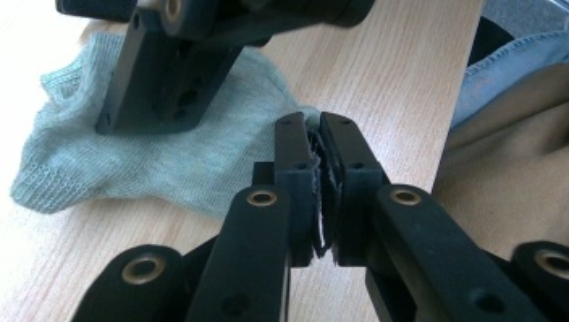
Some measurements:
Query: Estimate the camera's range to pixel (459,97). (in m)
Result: 0.217 m
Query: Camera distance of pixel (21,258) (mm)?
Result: 106 mm
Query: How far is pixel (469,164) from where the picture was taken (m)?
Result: 0.186 m
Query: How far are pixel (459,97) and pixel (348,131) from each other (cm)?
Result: 15.9 cm
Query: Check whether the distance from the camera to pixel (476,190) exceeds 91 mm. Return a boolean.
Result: true
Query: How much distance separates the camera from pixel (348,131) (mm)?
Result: 92 mm
